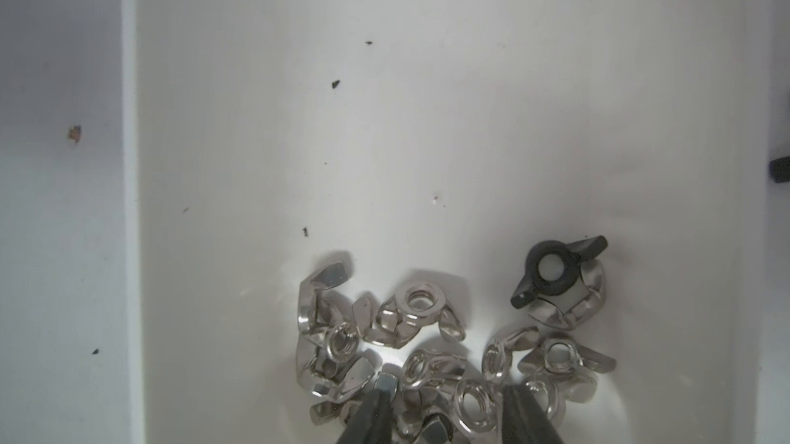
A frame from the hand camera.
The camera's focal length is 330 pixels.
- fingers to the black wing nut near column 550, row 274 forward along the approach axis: 4 centimetres
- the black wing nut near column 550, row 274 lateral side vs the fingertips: right
